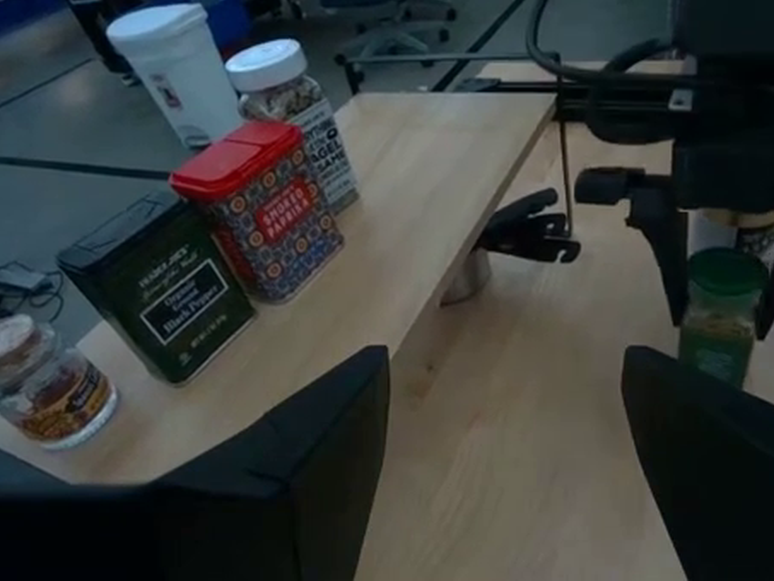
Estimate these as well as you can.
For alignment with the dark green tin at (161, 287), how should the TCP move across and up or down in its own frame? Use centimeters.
Left: 15.4 cm / down: 4.0 cm.
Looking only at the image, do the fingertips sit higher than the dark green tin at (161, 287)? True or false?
False.
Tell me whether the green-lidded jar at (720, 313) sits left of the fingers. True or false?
False.
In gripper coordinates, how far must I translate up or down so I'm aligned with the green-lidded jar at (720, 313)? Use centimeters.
Down: 7.8 cm.
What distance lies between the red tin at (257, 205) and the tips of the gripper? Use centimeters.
22.0 cm.
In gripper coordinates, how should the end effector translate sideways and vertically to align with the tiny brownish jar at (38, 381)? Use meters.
Left: 0.203 m / down: 0.075 m.
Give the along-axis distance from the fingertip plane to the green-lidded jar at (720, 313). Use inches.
8.2 in.
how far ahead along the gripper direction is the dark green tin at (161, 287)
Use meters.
0.152 m.
